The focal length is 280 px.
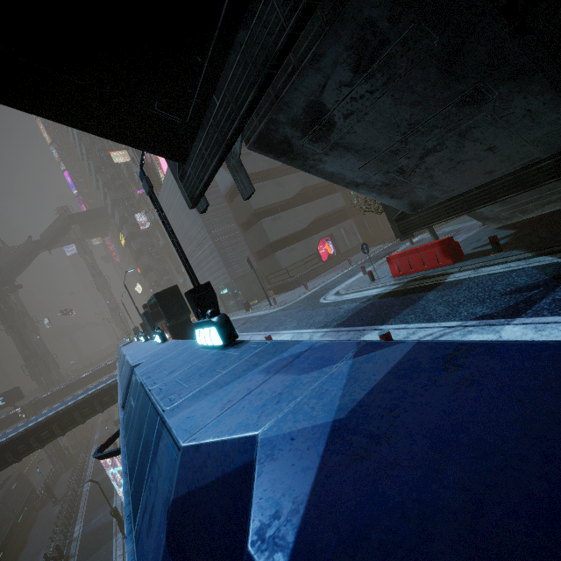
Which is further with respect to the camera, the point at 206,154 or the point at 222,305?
the point at 222,305

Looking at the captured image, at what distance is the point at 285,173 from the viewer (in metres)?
27.5

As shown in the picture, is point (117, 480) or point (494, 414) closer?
point (494, 414)

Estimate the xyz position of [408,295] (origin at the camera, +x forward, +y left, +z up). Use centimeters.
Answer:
(888, -404, -49)

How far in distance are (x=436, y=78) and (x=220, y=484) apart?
6.10 meters

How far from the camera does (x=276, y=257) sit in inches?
942

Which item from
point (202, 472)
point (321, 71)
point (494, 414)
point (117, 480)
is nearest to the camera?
point (494, 414)

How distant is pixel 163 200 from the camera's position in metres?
31.1

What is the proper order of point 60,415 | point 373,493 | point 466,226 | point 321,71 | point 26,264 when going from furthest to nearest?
1. point 26,264
2. point 60,415
3. point 466,226
4. point 321,71
5. point 373,493

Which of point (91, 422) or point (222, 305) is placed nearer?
point (222, 305)

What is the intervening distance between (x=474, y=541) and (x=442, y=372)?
660 millimetres

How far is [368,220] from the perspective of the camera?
31031 millimetres

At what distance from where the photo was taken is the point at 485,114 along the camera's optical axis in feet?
17.2

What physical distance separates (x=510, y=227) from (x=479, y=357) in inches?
510

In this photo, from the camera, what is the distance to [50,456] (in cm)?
4188

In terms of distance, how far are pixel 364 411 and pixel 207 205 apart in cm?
574

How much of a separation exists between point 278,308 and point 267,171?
44.7 feet

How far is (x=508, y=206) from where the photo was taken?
10266 mm

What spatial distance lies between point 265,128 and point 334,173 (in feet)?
7.41

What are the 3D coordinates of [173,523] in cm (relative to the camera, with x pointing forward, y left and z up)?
(151, 58, -131)

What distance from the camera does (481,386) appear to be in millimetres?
1008

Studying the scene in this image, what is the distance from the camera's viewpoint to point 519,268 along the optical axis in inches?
275

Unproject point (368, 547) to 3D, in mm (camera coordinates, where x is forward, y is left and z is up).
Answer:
(678, -213, -645)
